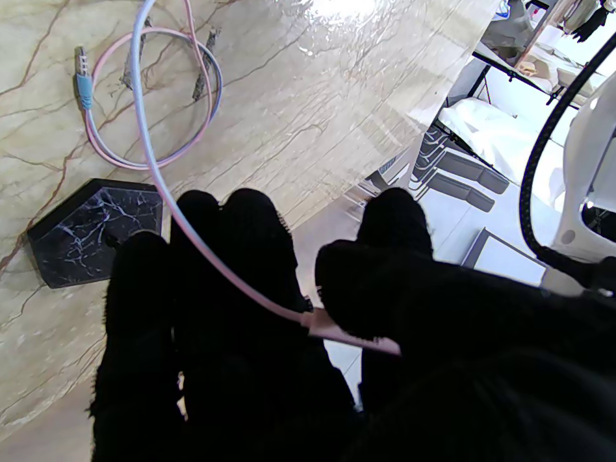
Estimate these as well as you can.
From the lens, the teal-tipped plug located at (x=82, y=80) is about 18.3 centimetres away.
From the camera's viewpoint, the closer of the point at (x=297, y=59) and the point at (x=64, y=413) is the point at (x=297, y=59).
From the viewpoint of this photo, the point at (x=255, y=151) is 36.8 centimetres away.
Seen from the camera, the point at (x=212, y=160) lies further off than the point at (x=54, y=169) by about 11.3 centimetres.
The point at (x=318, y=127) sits 45.0 centimetres from the camera.
